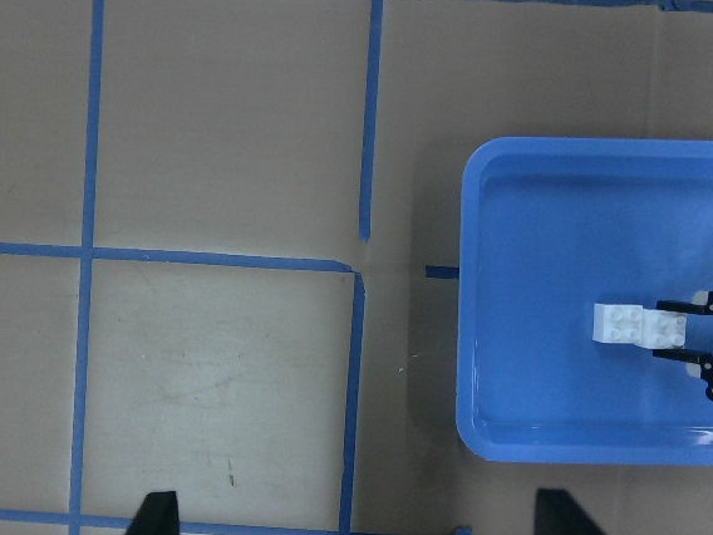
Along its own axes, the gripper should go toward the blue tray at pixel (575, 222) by 0.210 m right and 0.074 m up.
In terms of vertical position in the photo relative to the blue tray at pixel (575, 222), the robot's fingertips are further down.
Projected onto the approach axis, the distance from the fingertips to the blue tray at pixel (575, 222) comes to 0.355 m.
